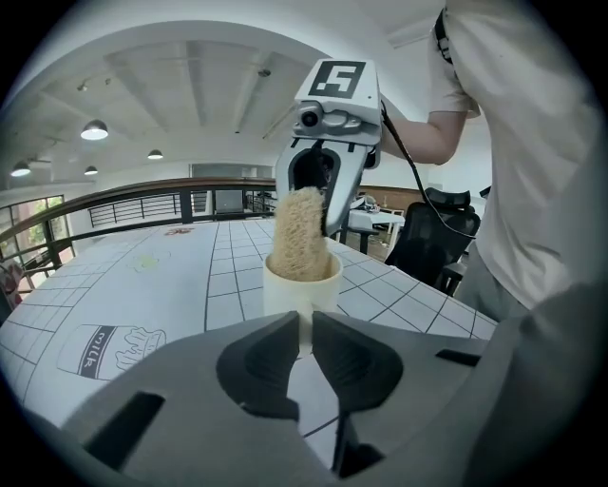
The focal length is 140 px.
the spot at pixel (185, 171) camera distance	445.0cm
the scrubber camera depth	11.6cm
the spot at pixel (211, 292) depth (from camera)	21.3cm
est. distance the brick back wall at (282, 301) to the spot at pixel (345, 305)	no brick back wall in view
